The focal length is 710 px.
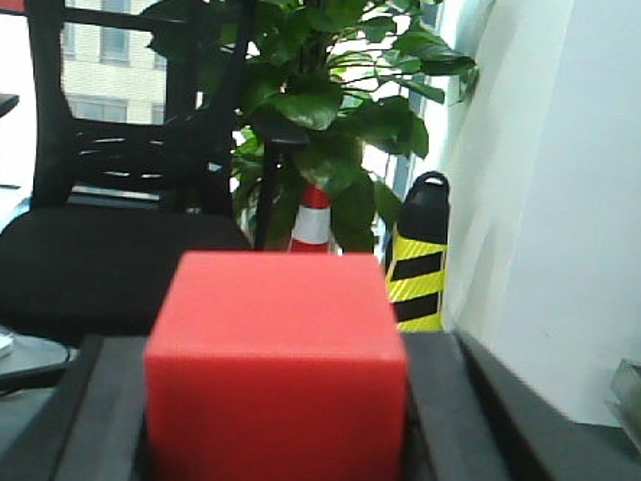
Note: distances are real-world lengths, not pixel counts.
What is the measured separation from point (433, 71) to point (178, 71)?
692 millimetres

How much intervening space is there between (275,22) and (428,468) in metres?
1.66

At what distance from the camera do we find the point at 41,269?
1259mm

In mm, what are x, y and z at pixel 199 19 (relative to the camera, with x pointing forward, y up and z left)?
(1548, 494, 268)

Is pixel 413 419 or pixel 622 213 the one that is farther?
pixel 622 213

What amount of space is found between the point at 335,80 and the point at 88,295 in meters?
0.94

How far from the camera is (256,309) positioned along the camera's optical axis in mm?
92

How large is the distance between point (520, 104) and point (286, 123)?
1.671ft

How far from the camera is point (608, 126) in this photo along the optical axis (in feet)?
4.55

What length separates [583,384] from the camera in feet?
5.14

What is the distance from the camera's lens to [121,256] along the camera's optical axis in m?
1.34

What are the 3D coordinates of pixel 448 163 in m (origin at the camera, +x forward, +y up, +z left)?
(2.030, 0.217, -0.358)

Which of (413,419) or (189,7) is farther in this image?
(189,7)

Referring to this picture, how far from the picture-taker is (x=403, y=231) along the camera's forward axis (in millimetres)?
1555

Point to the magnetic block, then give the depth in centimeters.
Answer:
[275, 399], 8.5 centimeters

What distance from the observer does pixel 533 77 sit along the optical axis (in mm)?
1482

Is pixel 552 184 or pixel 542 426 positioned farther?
pixel 552 184

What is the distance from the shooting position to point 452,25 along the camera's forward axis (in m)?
2.14
